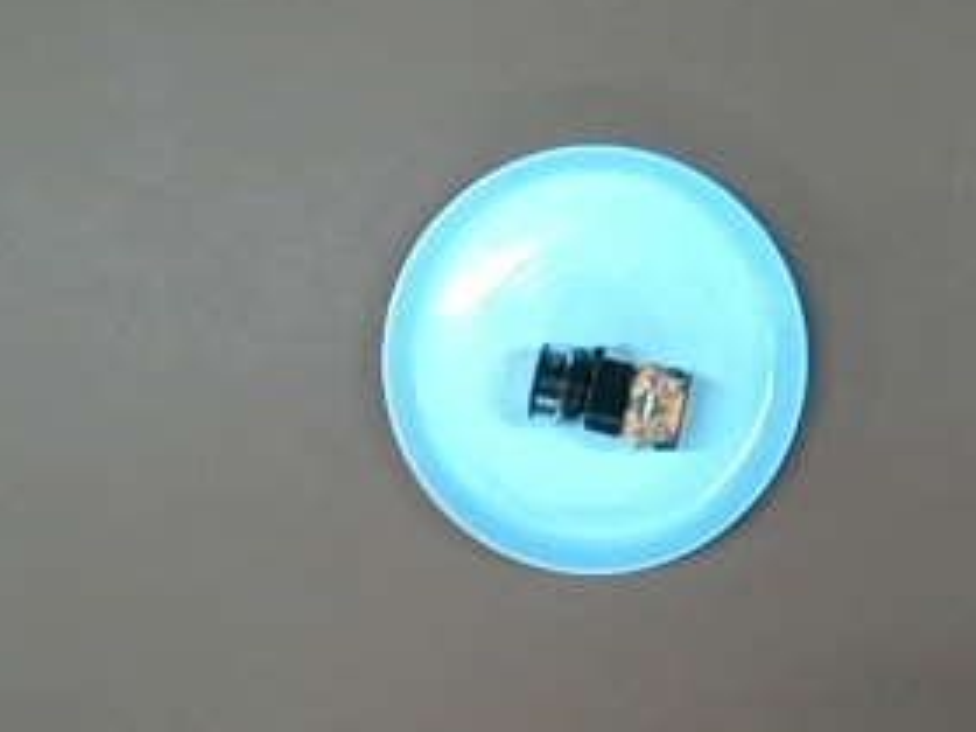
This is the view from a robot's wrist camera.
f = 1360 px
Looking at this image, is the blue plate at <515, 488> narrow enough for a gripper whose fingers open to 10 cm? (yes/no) no
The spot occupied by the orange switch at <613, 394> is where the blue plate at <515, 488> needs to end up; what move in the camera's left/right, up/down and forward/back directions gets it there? right 4 cm, up 4 cm, back 3 cm
